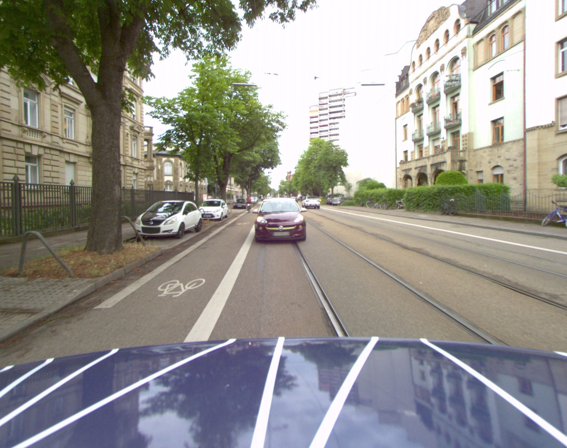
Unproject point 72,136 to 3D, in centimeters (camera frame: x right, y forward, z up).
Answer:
(-1532, 1959, 643)

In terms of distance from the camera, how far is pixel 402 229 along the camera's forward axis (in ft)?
42.9

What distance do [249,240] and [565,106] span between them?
20.9 m

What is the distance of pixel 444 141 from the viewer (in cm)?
2695

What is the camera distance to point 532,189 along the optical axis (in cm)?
1861

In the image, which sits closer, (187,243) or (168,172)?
(187,243)

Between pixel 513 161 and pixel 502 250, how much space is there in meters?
16.7

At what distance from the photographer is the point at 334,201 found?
44413mm

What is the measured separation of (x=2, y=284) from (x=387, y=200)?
27625mm

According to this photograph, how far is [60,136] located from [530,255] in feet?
82.5

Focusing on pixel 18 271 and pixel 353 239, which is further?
pixel 353 239

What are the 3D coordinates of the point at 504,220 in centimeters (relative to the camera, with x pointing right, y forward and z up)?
(1115, 1402, 22)

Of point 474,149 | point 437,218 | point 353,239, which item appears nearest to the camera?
point 353,239

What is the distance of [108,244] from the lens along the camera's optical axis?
6.54 meters

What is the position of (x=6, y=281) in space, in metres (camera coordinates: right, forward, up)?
(-5.26, 5.36, -1.07)

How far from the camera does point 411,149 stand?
33312mm

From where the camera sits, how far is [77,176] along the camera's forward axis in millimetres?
19982

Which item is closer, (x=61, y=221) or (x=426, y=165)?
(x=61, y=221)

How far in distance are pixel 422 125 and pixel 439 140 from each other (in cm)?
382

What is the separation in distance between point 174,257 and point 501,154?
80.6ft

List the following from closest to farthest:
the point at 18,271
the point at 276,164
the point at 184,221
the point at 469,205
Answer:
the point at 18,271 → the point at 184,221 → the point at 469,205 → the point at 276,164

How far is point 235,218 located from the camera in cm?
2137

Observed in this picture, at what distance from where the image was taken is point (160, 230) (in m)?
9.87
